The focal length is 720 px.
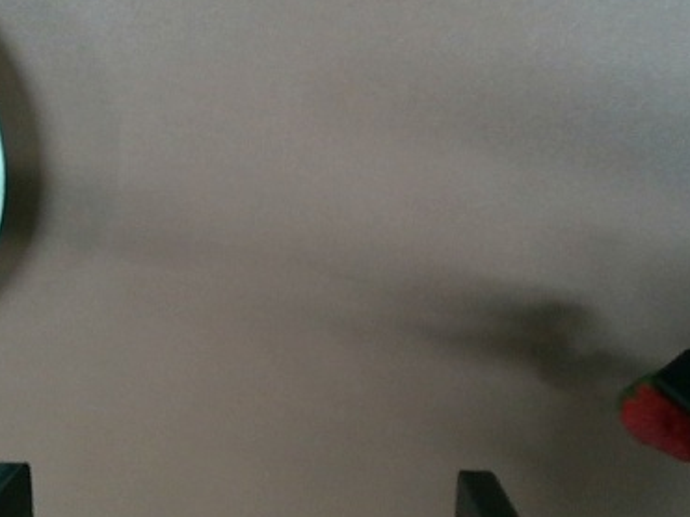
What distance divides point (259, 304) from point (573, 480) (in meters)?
0.191

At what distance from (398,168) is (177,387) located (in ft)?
0.516

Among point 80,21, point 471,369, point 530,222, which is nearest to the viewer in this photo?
point 80,21

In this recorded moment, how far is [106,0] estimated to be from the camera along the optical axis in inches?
11.87

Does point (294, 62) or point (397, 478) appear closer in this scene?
point (294, 62)

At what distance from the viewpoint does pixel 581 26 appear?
12.32 inches

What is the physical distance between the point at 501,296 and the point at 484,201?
0.048 meters

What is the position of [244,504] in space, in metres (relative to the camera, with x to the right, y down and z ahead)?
(-0.055, 0.133, 0.390)

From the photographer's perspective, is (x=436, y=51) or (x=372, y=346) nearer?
(x=436, y=51)

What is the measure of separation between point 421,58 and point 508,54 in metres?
0.038

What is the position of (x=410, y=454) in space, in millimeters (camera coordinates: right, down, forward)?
(33, 102, 382)

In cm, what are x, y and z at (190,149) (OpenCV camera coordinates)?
(-7.1, -5.0, 32.4)

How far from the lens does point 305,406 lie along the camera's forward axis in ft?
1.216

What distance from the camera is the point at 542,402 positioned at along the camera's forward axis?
0.374 meters

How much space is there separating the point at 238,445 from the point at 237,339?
0.061 meters

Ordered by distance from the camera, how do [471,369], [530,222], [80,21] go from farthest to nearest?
[471,369], [530,222], [80,21]

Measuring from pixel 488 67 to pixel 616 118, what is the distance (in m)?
0.062

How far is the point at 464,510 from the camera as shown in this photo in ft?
0.477

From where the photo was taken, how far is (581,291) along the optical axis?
0.354 metres

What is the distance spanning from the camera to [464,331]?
0.359 metres

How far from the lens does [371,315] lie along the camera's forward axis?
355 mm

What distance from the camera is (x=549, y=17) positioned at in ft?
1.021
